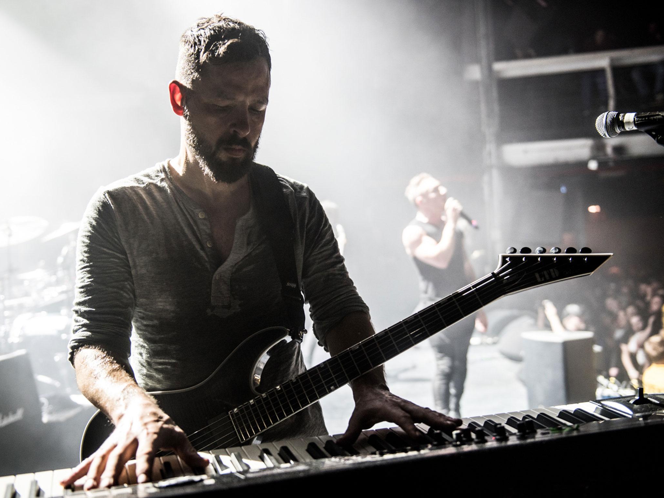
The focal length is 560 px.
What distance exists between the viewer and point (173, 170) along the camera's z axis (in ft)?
6.72

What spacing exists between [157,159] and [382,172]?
314 cm

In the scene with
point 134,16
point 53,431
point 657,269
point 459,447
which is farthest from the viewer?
point 657,269

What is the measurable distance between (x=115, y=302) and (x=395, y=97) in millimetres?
6795

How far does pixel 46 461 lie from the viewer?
4258 mm

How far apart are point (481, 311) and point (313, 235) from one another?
409 centimetres

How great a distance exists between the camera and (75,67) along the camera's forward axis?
5746 millimetres

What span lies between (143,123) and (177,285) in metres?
4.71

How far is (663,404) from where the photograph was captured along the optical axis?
1.40 metres

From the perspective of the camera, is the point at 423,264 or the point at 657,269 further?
the point at 657,269

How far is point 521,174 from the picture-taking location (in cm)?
890

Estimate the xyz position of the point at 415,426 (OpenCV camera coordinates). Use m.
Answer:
(0.20, 0.44, 1.38)

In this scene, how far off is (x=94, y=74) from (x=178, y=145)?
1.08 metres

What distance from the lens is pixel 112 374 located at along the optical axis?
1.58 metres

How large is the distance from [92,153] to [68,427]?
2848 mm

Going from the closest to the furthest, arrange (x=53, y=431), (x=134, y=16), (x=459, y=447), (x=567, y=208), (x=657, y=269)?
(x=459, y=447) → (x=53, y=431) → (x=134, y=16) → (x=657, y=269) → (x=567, y=208)

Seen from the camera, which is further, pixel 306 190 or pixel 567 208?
pixel 567 208

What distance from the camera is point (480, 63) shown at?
8.97 meters

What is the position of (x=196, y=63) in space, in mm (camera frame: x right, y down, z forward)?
(-456, -624, 1897)

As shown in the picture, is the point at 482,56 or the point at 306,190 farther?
the point at 482,56

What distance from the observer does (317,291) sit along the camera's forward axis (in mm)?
2061

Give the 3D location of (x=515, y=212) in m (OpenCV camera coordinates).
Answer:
(2.77, -0.55, 8.52)

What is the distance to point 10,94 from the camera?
218 inches
